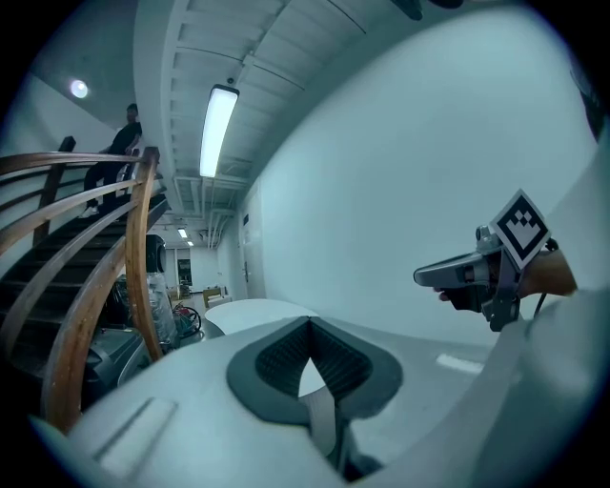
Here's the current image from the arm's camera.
Q1. From the camera, how far is the surface at x=350, y=222? Tell me briefly.
A1. Looking through the camera, the surface at x=350, y=222 is about 65.4 cm away.

Q2. From the camera, how far is the surface at x=359, y=251? Tell me briefly.
A2. Looking through the camera, the surface at x=359, y=251 is about 62.1 cm away.

Q3. From the camera, how far is the surface at x=236, y=157? Tell me briefly.
A3. Looking through the camera, the surface at x=236, y=157 is about 159.0 cm away.

Q4. From the camera, how far is the surface at x=256, y=246? Tell me briefly.
A4. Looking through the camera, the surface at x=256, y=246 is about 160.4 cm away.

